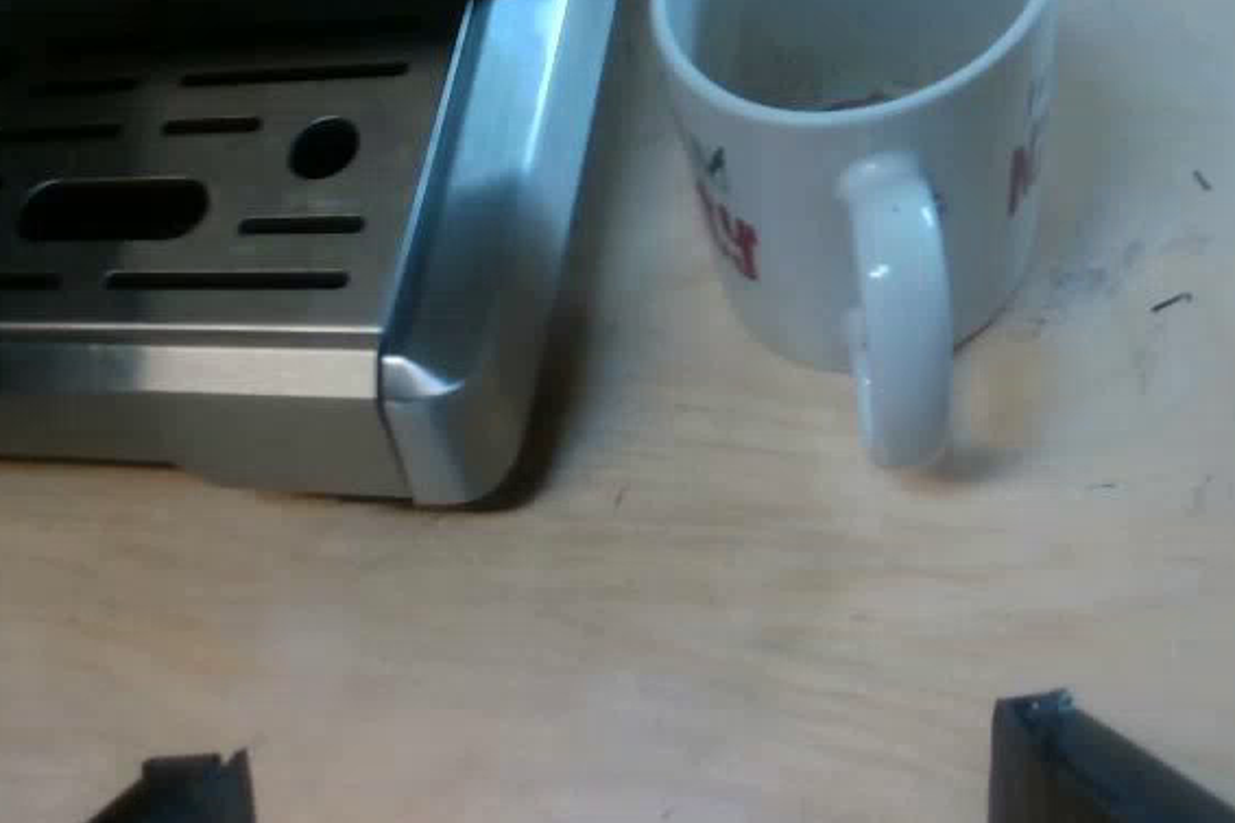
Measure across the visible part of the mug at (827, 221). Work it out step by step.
Physical span ≈ 7.8 cm
Endpoints: (705, 221), (1035, 221)
Span in the image = 1035 − 705 = 330 px
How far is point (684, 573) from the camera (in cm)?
33.0
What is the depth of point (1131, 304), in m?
0.334
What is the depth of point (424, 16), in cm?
35.0
